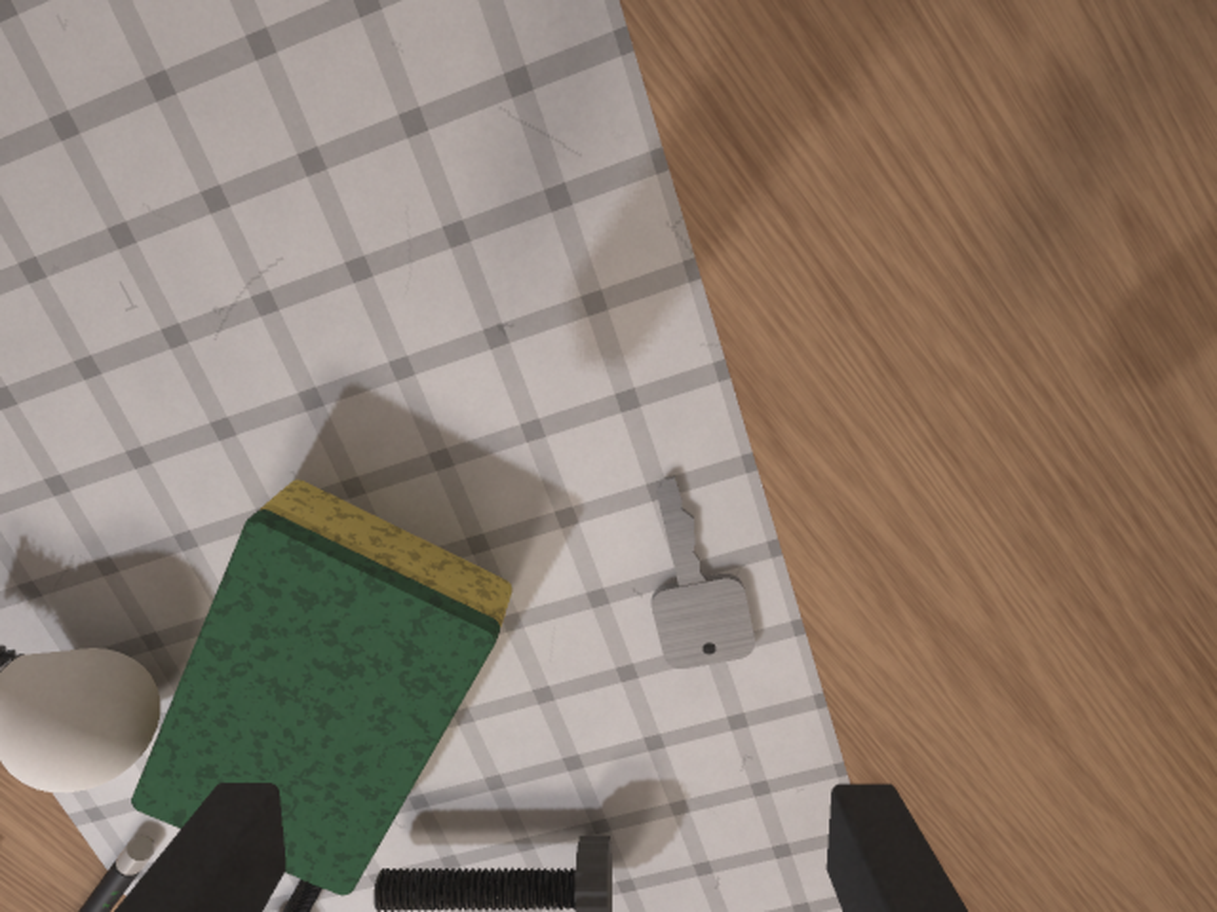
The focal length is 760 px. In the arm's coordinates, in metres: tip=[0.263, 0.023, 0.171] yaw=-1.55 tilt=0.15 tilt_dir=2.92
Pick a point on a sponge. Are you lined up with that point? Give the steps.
Sponge: at (324, 677)
Going straight down, the gripper lands at: (583, 613)
Gap right in the picture ≈ -0.065 m
Gap up in the picture ≈ -0.005 m
Picture right, in the arm's axes = (cos(yaw), sin(yaw)) = (cos(-1.55), sin(-1.55)) = (0.021, -1.000)
Picture up, in the arm's axes = (-sin(yaw), cos(yaw)) = (1.000, 0.021)
Move = gap right × picture right + gap up × picture up = -0.065 × (0.021, -1.000) + (-0.005) × (1.000, 0.021) = (-0.006, 0.065) m
Target = tip + move = (0.263, 0.023) + (-0.006, 0.065) = (0.257, 0.088) m
Length of the move = √((-0.006)² + 0.065²) = 0.065 m
Lined up (within 0.02 m)? 0.065 ≥ 0.02, so no
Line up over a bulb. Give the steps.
Bulb: at (75, 717)
Going straight down, the gripper lands at: (583, 613)
Gap right in the picture ≈ -0.130 m
Gap up in the picture ≈ -0.015 m
Picture right, in the arm's axes = (cos(yaw), sin(yaw)) = (cos(-1.55), sin(-1.55)) = (0.021, -1.000)
Picture up, in the arm's axes = (-sin(yaw), cos(yaw)) = (1.000, 0.021)
Move = gap right × picture right + gap up × picture up = -0.130 × (0.021, -1.000) + (-0.015) × (1.000, 0.021) = (-0.018, 0.130) m
Target = tip + move = (0.263, 0.023) + (-0.018, 0.130) = (0.245, 0.153) m
Length of the move = √((-0.018)² + 0.130²) = 0.131 m
Lined up before the move (within 0.02 m)? 0.131 ≥ 0.02, so no
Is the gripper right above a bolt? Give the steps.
Bolt: at (504, 886)
Going straight down, the gripper lands at: (583, 613)
Gap right in the picture ≈ -0.024 m
Gap up in the picture ≈ -0.085 m
Picture right, in the arm's axes = (cos(yaw), sin(yaw)) = (cos(-1.55), sin(-1.55)) = (0.021, -1.000)
Picture up, in the arm's axes = (-sin(yaw), cos(yaw)) = (1.000, 0.021)
Move = gap right × picture right + gap up × picture up = -0.024 × (0.021, -1.000) + (-0.085) × (1.000, 0.021) = (-0.086, 0.022) m
Target = tip + move = (0.263, 0.023) + (-0.086, 0.022) = (0.177, 0.045) m
Length of the move = √((-0.086)² + 0.022²) = 0.089 m
Lined up (within 0.02 m)? 0.089 ≥ 0.02, so no
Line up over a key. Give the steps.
Key: at (696, 599)
Going straight down, the gripper lands at: (583, 613)
Gap right in the picture ≈ 0.031 m
Gap up in the picture ≈ 0.007 m
Picture right, in the arm's axes = (cos(yaw), sin(yaw)) = (cos(-1.55), sin(-1.55)) = (0.021, -1.000)
Picture up, in the arm's axes = (-sin(yaw), cos(yaw)) = (1.000, 0.021)
Move = gap right × picture right + gap up × picture up = 0.031 × (0.021, -1.000) + 0.007 × (1.000, 0.021) = (0.008, -0.031) m
Target = tip + move = (0.263, 0.023) + (0.008, -0.031) = (0.271, -0.008) m
Length of the move = √(0.008² + (-0.031)²) = 0.032 m
Lined up before the move (within 0.02 m)? 0.032 ≥ 0.02, so no
